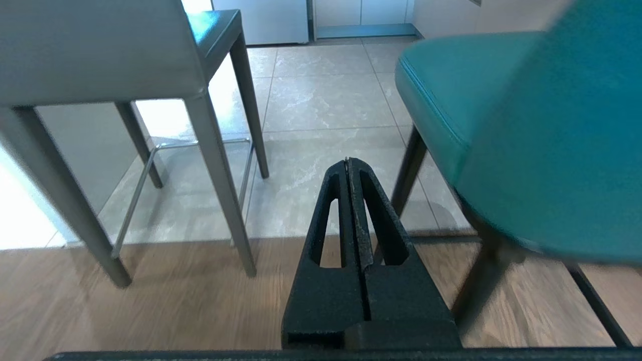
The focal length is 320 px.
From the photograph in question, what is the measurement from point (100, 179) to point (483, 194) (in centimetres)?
122.7

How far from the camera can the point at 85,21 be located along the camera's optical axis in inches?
18.09

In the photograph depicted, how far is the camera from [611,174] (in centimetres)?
19.8

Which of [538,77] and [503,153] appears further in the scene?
[503,153]

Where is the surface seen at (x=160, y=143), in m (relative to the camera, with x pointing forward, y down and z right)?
(1.395, -0.171, -0.707)

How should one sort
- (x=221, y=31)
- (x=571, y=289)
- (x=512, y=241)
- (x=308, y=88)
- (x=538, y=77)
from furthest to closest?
(x=308, y=88), (x=571, y=289), (x=221, y=31), (x=512, y=241), (x=538, y=77)

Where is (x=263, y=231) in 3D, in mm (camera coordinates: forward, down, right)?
(1016, 157, -186)

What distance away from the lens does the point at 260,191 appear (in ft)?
3.786

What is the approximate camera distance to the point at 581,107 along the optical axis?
0.184 metres

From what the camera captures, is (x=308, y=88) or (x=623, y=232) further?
(x=308, y=88)

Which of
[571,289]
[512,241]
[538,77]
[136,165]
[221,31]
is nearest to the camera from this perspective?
[538,77]

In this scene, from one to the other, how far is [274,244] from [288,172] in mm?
345

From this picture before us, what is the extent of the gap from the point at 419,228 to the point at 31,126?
3.185ft

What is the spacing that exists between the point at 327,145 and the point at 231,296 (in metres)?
0.736

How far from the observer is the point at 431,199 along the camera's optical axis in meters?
1.104

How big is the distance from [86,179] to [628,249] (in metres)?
1.282

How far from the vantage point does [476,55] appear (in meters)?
0.431

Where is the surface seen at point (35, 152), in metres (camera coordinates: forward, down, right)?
(0.595, -0.056, -0.538)

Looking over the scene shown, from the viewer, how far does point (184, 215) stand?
107.1cm

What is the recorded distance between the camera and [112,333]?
2.560ft

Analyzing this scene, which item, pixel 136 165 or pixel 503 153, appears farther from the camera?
pixel 136 165

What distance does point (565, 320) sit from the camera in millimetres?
778

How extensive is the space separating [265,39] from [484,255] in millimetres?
2269
